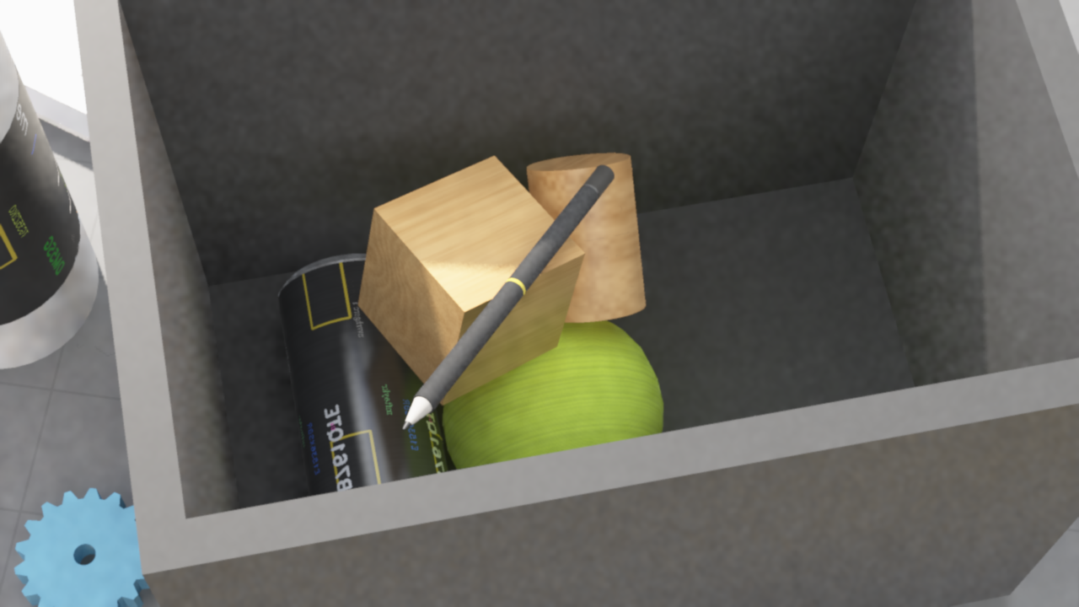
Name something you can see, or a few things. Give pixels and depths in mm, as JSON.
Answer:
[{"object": "cylinder", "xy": [597, 234], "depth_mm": 691}, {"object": "gear", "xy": [77, 540], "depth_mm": 744}]

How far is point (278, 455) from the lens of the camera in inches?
30.31

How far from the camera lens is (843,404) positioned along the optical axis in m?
0.551

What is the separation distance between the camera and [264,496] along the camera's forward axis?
76.3 cm

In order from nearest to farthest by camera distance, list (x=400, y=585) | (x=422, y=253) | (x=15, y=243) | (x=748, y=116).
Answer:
(x=400, y=585) → (x=422, y=253) → (x=15, y=243) → (x=748, y=116)

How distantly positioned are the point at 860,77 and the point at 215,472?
286 mm

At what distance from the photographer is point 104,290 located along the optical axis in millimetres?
801

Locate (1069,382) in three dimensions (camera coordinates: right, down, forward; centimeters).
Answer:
(15.0, 2.2, 55.5)

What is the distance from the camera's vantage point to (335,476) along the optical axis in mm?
716

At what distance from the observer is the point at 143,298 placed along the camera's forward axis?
1.834ft

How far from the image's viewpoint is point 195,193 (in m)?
0.727

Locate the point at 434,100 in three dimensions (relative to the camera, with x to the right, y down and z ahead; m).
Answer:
(-0.038, -0.073, 0.700)

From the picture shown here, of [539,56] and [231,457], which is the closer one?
[539,56]

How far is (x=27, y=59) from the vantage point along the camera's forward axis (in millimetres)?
813

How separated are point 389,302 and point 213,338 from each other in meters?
0.126

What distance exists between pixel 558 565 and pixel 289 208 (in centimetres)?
22.0

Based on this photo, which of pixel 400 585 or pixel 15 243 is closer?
pixel 400 585

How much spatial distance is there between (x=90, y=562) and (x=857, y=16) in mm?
356
